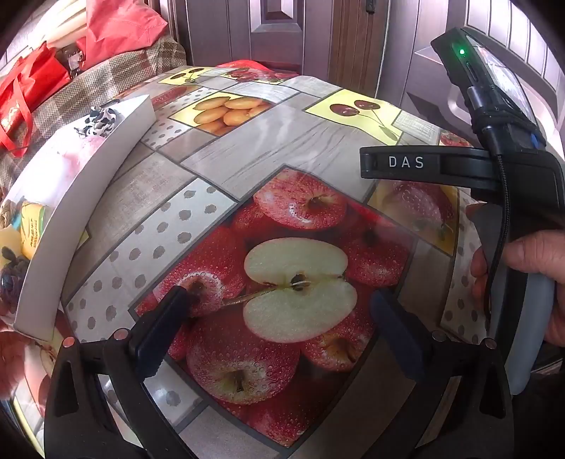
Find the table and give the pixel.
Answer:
(282, 141)

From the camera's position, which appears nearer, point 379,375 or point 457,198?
point 379,375

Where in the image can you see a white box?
[88,197]

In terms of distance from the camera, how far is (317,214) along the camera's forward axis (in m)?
0.145

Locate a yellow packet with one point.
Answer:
(32, 226)

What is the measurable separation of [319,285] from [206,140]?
18.2cm

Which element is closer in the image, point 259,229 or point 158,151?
point 259,229

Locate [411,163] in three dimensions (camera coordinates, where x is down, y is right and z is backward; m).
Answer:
(-0.038, 0.074, -0.102)

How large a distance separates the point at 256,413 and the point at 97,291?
0.416 feet

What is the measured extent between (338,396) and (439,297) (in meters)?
0.087

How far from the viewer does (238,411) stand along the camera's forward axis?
0.254 ft

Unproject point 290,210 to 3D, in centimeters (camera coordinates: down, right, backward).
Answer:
(-1.4, 0.7, -14.7)

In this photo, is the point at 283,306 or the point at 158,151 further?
the point at 158,151

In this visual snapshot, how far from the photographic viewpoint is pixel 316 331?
102 mm

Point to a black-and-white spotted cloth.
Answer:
[100, 120]

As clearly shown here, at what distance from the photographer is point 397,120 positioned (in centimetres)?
23.7

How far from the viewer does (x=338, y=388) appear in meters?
0.084

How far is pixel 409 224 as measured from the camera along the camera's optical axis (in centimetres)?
14.1

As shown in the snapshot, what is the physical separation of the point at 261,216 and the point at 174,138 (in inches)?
6.25

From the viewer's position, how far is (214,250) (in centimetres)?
12.8

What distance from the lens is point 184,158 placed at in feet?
0.615
